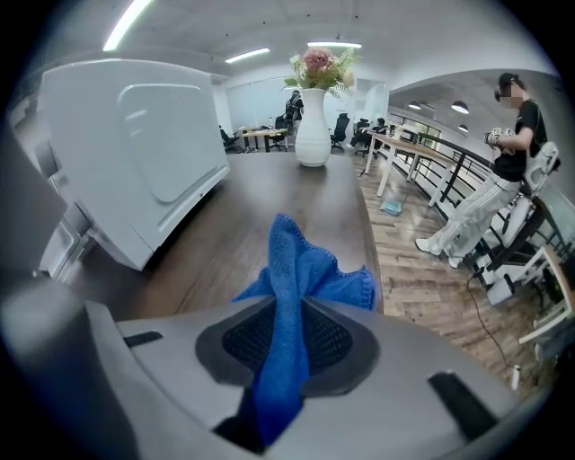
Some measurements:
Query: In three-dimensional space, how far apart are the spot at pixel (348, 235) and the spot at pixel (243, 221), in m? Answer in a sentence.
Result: It comes to 0.153 meters.
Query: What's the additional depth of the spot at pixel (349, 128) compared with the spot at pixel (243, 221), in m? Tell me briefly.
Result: Roughly 3.346 meters.
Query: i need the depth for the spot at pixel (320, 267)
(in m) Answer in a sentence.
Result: I'd estimate 0.121 meters.
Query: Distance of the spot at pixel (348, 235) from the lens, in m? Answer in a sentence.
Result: It's about 0.174 meters away.
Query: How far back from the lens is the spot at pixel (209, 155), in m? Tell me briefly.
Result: Somewhere near 0.237 meters.
